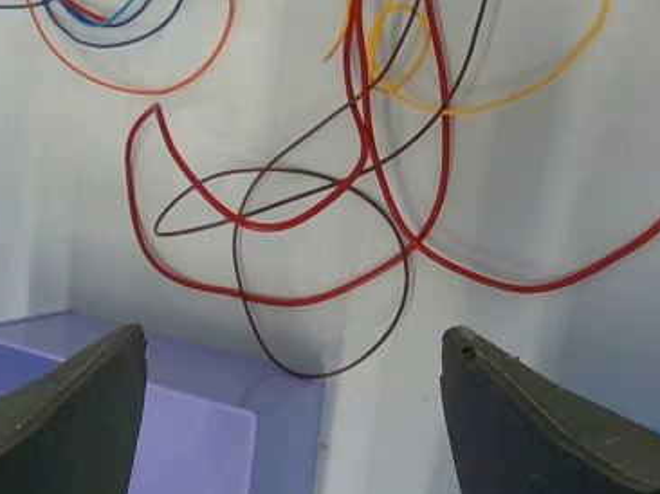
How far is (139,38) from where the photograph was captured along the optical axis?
0.367 meters

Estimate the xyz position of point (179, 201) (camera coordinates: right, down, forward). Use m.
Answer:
(-0.079, -0.024, 0.365)

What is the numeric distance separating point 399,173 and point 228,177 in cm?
8.9

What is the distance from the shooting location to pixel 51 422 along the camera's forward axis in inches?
3.64

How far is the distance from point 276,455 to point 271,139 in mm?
147

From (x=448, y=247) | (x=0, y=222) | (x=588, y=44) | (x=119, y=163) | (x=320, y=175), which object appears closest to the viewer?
(x=588, y=44)

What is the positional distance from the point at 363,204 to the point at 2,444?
0.252 metres

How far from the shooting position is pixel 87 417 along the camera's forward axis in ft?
0.351

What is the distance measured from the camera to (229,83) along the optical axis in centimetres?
34.9

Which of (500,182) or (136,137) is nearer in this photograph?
(500,182)

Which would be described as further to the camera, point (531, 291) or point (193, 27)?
point (193, 27)

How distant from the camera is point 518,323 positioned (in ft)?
0.989

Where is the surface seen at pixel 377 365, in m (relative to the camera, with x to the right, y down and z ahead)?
(0.022, 0.055, 0.327)

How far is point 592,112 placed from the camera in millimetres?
286

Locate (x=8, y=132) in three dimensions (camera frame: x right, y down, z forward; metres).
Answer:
(-0.191, -0.068, 0.410)

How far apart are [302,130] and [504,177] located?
0.097 metres

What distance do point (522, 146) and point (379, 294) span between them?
3.53 inches

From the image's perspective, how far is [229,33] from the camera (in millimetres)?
347

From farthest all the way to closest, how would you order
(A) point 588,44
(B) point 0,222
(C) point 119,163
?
(B) point 0,222
(C) point 119,163
(A) point 588,44

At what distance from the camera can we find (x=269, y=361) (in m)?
0.349

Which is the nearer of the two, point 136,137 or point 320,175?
point 320,175

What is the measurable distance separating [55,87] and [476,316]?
0.264 metres

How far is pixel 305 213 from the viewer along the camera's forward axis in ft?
1.105
